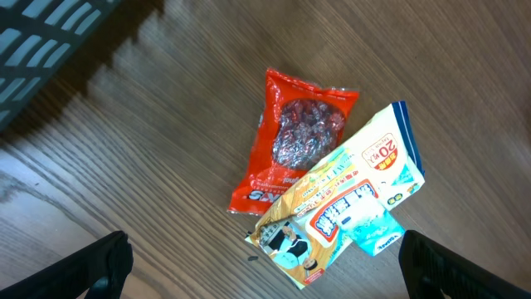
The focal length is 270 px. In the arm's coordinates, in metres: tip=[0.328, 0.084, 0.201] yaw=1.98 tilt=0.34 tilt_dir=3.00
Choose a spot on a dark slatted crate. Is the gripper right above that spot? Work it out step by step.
Dark slatted crate: pixel (38, 41)
Where the gripper would land: (230, 148)
Error right in the picture ≈ -0.128 m
Error up in the picture ≈ 0.088 m
Picture right, in the arm's axes = (cos(yaw), sin(yaw)) = (cos(1.98), sin(1.98)) = (-0.398, 0.917)
Picture up, in the arm's axes = (-sin(yaw), cos(yaw)) = (-0.917, -0.398)
Move = error right × picture right + error up × picture up = -0.128 × (-0.398, 0.917) + 0.088 × (-0.917, -0.398) = (-0.030, -0.152) m
Target = tip + move = (0.328, 0.084) + (-0.030, -0.152) = (0.298, -0.068) m
Length of the move = √((-0.030)² + (-0.152)²) = 0.155 m
Lined up (within 0.02 m)? 0.155 ≥ 0.02, so no
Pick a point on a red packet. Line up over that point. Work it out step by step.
Red packet: pixel (299, 137)
Where the gripper would land: (230, 148)
Error right in the picture ≈ 0.068 m
Error up in the picture ≈ 0.016 m
Picture right, in the arm's axes = (cos(yaw), sin(yaw)) = (cos(1.98), sin(1.98)) = (-0.398, 0.917)
Picture up, in the arm's axes = (-sin(yaw), cos(yaw)) = (-0.917, -0.398)
Move = error right × picture right + error up × picture up = 0.068 × (-0.398, 0.917) + 0.016 × (-0.917, -0.398) = (-0.042, 0.056) m
Target = tip + move = (0.328, 0.084) + (-0.042, 0.056) = (0.286, 0.140) m
Length of the move = √((-0.042)² + 0.056²) = 0.070 m
Lined up to begin with (within 0.02 m)? 0.070 ≥ 0.02, so no
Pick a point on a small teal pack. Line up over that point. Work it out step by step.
Small teal pack: pixel (378, 232)
Where the gripper would land: (230, 148)
Error right in the picture ≈ 0.163 m
Error up in the picture ≈ -0.091 m
Picture right, in the arm's axes = (cos(yaw), sin(yaw)) = (cos(1.98), sin(1.98)) = (-0.398, 0.917)
Picture up, in the arm's axes = (-sin(yaw), cos(yaw)) = (-0.917, -0.398)
Move = error right × picture right + error up × picture up = 0.163 × (-0.398, 0.917) + (-0.091) × (-0.917, -0.398) = (0.019, 0.186) m
Target = tip + move = (0.328, 0.084) + (0.019, 0.186) = (0.347, 0.270) m
Length of the move = √(0.019² + 0.186²) = 0.187 m
Lined up to begin with (within 0.02 m)? 0.187 ≥ 0.02, so no
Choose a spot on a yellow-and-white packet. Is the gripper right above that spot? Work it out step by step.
Yellow-and-white packet: pixel (344, 203)
Where the gripper would land: (230, 148)
Error right in the picture ≈ 0.121 m
Error up in the picture ≈ -0.056 m
Picture right, in the arm's axes = (cos(yaw), sin(yaw)) = (cos(1.98), sin(1.98)) = (-0.398, 0.917)
Picture up, in the arm's axes = (-sin(yaw), cos(yaw)) = (-0.917, -0.398)
Move = error right × picture right + error up × picture up = 0.121 × (-0.398, 0.917) + (-0.056) × (-0.917, -0.398) = (0.003, 0.133) m
Target = tip + move = (0.328, 0.084) + (0.003, 0.133) = (0.331, 0.217) m
Length of the move = √(0.003² + 0.133²) = 0.133 m
Lined up (within 0.02 m)? 0.133 ≥ 0.02, so no
